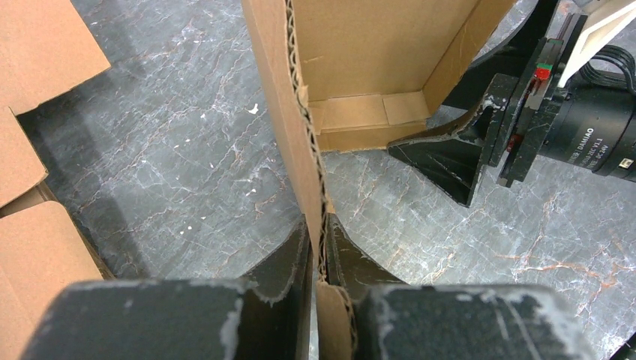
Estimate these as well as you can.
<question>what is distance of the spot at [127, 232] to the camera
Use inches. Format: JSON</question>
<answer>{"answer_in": 10.4}</answer>
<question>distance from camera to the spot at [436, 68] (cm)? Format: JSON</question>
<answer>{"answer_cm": 26.3}</answer>
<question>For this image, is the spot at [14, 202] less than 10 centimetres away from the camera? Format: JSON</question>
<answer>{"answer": false}</answer>
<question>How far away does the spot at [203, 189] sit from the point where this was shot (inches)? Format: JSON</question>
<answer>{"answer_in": 10.9}</answer>
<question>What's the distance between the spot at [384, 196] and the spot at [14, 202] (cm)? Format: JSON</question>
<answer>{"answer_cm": 27.7}</answer>
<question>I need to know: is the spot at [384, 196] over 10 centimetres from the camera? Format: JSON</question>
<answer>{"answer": true}</answer>
